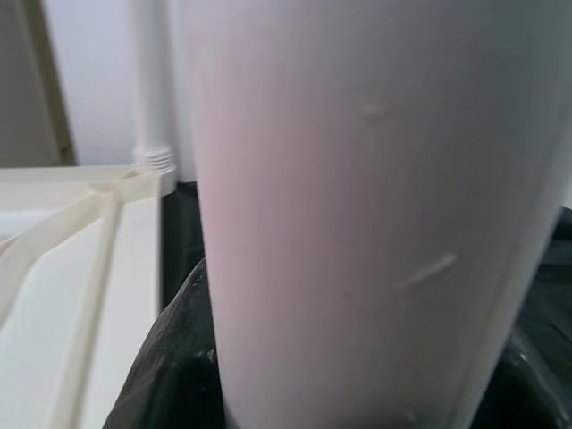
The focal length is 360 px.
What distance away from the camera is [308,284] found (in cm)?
5.1

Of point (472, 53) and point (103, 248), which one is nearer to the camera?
point (472, 53)

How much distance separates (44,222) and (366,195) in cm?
43.9

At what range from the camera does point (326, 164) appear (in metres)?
0.04

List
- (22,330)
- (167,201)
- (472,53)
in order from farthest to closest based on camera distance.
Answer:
(167,201)
(22,330)
(472,53)

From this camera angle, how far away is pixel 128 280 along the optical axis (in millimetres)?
317

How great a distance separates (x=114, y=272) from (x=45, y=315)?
62mm

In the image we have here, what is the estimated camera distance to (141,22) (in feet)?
1.40

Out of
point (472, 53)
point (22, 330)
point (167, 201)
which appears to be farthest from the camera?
point (167, 201)

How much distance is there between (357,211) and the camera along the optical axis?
4.6 centimetres

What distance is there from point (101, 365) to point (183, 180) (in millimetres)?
339

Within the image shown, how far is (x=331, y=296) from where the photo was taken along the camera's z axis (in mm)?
51

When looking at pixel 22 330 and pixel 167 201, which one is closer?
pixel 22 330

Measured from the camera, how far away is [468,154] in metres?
0.04

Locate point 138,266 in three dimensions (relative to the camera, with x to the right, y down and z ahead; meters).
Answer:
(-0.135, 0.054, 0.334)

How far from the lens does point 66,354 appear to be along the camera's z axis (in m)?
0.25

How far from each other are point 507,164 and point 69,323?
0.32 meters

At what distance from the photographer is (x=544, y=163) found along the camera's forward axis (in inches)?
3.03

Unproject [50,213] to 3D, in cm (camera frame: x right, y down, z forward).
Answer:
(-26.5, 0.5, 41.0)

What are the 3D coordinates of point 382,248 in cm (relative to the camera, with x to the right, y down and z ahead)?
(1.3, 0.5, 4.8)

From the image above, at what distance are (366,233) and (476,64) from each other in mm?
23

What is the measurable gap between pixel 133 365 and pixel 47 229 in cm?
39.6

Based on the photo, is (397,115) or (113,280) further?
(113,280)
